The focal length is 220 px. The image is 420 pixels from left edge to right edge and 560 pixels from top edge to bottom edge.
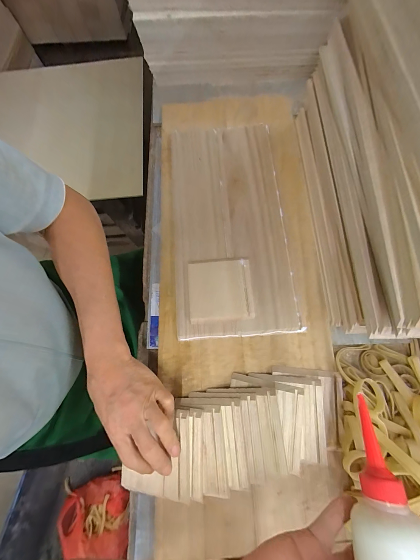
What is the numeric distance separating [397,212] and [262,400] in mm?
246

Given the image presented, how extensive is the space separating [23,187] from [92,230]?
79 mm

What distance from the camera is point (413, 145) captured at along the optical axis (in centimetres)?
19.5

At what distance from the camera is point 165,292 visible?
35.9cm

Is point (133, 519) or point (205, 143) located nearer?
point (133, 519)

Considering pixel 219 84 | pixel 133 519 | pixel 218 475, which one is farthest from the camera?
pixel 219 84

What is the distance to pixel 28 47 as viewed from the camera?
1.388 m

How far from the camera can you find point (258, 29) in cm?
40.0

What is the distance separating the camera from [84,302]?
0.940ft

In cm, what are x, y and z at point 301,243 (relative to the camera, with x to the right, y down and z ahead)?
(15.2, -6.0, 37.0)

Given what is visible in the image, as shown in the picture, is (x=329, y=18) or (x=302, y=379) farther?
(x=329, y=18)

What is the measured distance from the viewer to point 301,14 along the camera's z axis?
380 millimetres

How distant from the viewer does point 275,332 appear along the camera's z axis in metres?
0.330

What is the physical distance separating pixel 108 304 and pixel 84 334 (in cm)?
4.6

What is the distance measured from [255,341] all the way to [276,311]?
0.175 ft

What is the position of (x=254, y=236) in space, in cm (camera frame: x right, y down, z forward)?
(7.3, -7.2, 36.8)

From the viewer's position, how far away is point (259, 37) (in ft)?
1.351

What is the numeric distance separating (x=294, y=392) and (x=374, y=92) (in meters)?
0.351

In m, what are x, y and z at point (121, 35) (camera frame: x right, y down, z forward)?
(-0.551, -1.527, 1.393)

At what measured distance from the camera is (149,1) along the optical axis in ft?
1.179

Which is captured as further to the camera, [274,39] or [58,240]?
[274,39]

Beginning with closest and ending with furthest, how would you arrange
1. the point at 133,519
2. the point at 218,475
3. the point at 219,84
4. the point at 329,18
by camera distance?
1. the point at 218,475
2. the point at 133,519
3. the point at 329,18
4. the point at 219,84

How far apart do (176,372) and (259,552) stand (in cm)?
19.0
